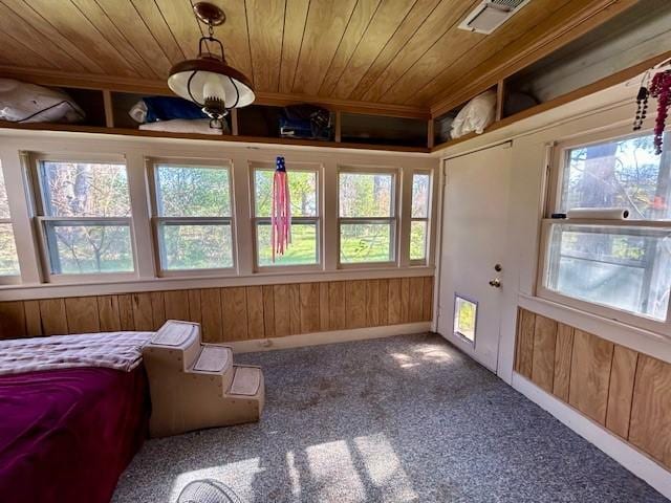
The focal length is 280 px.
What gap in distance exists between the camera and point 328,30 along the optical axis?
163 cm

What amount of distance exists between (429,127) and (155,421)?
3.43 meters

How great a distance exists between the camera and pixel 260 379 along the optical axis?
2080mm

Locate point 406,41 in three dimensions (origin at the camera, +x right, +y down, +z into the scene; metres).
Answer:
(0.43, -1.28, 1.72)

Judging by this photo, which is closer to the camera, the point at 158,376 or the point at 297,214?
the point at 158,376

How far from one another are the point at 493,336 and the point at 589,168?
1487mm

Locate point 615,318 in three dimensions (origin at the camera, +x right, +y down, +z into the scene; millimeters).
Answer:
(1601, 380, 1610)

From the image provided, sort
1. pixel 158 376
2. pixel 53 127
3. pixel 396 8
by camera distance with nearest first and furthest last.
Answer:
pixel 396 8
pixel 158 376
pixel 53 127

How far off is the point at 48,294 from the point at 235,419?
2.05 m

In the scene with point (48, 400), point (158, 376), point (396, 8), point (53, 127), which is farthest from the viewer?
point (53, 127)

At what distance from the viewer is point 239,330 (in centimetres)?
288

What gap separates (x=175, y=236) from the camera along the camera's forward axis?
2.69 m

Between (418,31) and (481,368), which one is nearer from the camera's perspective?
(418,31)

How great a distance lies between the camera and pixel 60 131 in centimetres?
221

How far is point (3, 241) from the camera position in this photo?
7.81 ft

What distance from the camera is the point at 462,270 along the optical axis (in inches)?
113

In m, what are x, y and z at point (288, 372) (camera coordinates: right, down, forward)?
(-0.42, 1.09, 2.53)

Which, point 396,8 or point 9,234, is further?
point 9,234

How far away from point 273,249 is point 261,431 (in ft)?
5.13

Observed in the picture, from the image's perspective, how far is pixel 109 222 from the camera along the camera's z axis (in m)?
2.53

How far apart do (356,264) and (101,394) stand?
91.5 inches

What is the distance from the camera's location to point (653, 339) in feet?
4.72

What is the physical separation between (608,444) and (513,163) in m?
1.92
